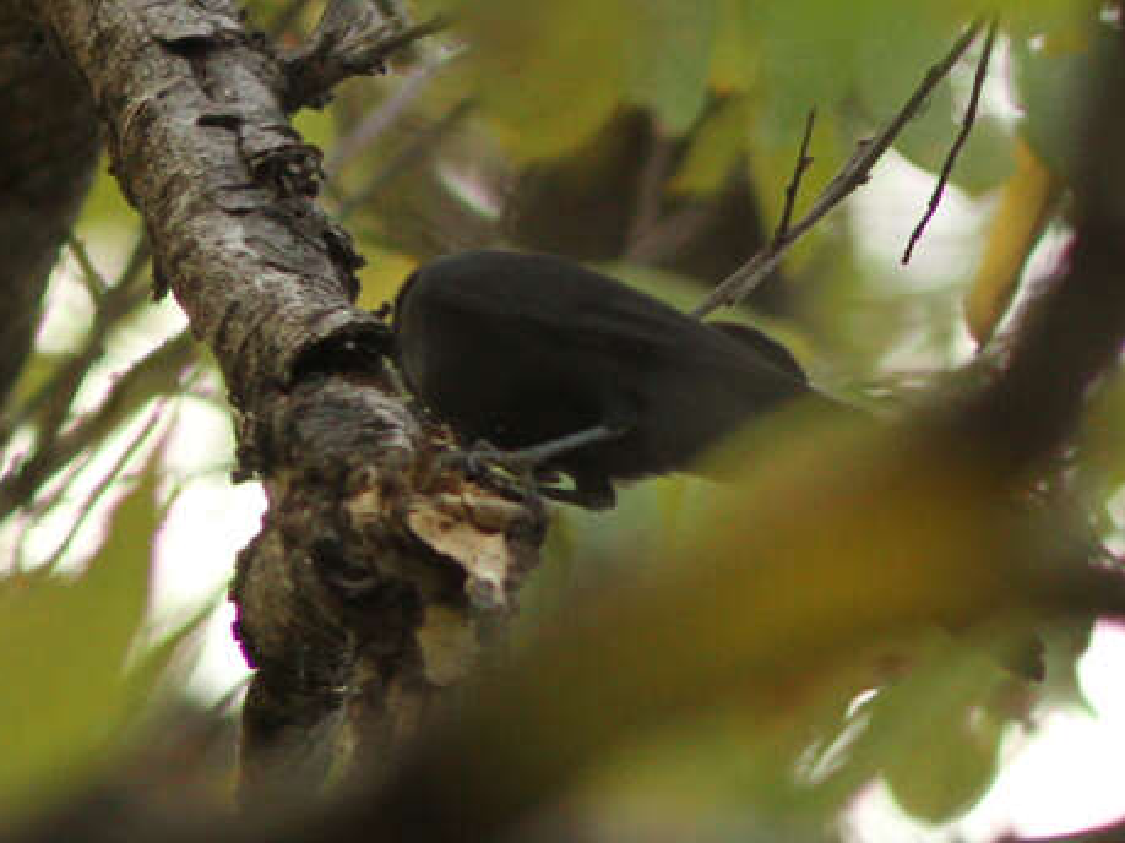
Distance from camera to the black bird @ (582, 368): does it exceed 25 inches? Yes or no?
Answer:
Yes
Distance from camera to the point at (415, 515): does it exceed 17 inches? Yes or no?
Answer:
Yes
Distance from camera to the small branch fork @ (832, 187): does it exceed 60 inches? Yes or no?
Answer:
No
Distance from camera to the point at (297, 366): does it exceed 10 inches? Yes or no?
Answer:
Yes
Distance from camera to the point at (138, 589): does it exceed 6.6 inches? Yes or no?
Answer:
Yes
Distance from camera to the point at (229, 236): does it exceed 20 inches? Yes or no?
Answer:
Yes
